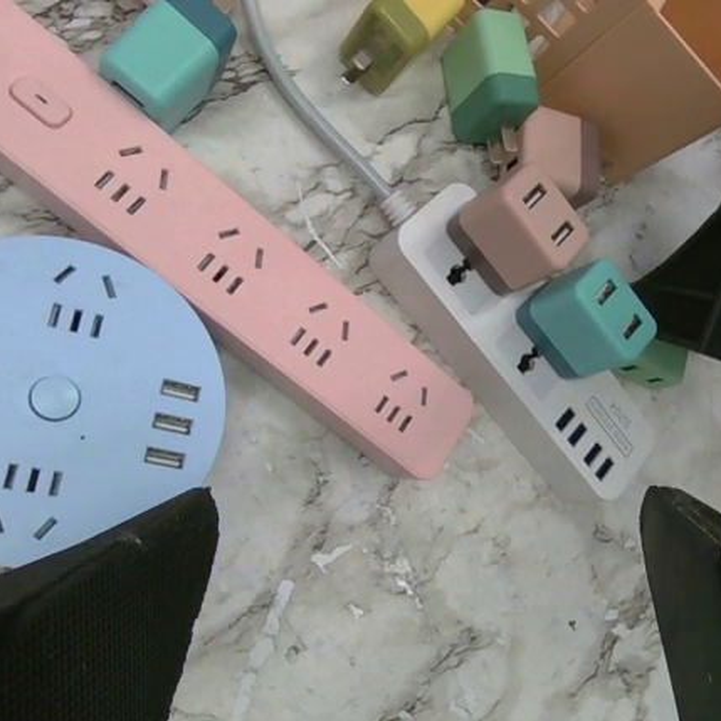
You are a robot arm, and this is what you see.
Sliding the camera sideways to centre the teal plug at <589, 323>, which way should it move, left or right? Answer: Right.
Which sideways direction, left or right, would bring the gripper nearer to the teal plug as the camera sees it? Answer: Right.
If the pink power strip at <4, 84> slid straight away from the gripper, which way would it move across this image, right or left? Answer: Left.
If you had to point to where the white power strip at <573, 424> isn't, would you point right or left of centre? Answer: Left.
In a left-right flipped copy of this picture, which side would the white power strip at <573, 424> be on relative to the pink power strip at <4, 84>, left or right? Answer: Left.
